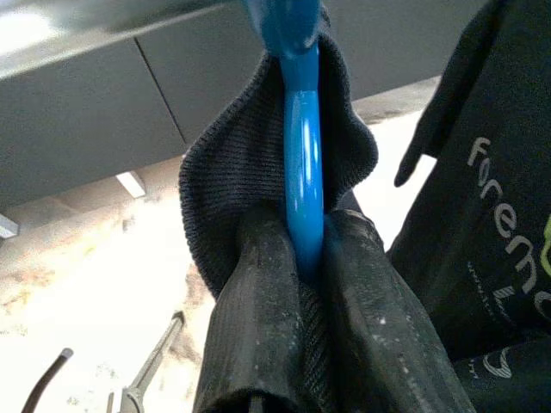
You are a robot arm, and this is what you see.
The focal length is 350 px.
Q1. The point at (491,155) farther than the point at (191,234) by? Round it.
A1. 8 in.

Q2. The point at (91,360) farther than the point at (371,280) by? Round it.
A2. 30 in.

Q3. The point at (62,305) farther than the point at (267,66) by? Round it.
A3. 32 in.

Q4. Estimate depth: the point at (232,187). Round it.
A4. 4 in.

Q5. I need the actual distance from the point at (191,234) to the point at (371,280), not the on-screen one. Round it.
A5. 2 in.

